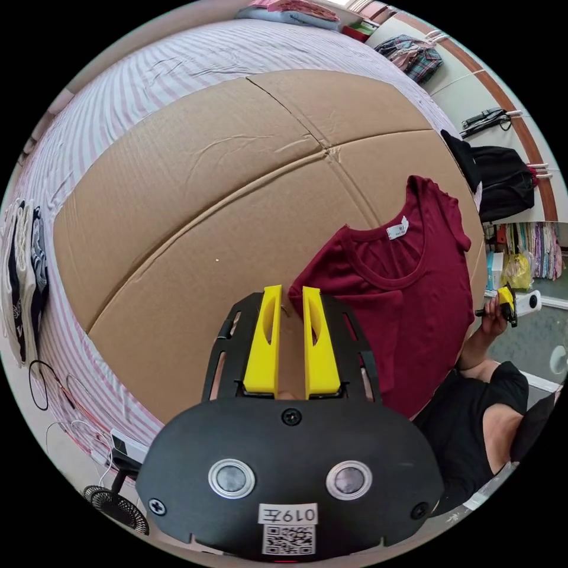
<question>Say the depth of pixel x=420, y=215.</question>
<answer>14.8 in</answer>
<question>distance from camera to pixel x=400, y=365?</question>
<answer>15.7 in</answer>
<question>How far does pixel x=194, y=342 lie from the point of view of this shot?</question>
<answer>11.3 in</answer>
